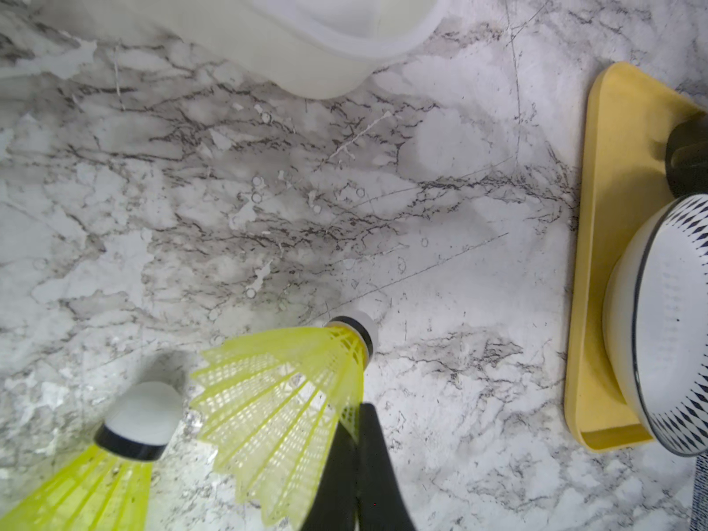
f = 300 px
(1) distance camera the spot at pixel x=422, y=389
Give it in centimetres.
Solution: 19.7
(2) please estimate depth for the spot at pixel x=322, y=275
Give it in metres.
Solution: 0.172
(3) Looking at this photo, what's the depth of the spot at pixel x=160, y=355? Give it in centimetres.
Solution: 14.3
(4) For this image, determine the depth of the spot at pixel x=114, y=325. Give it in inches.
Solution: 5.4
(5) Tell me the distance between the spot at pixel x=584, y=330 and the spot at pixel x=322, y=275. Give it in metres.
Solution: 0.214
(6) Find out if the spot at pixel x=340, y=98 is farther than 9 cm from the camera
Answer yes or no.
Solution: yes
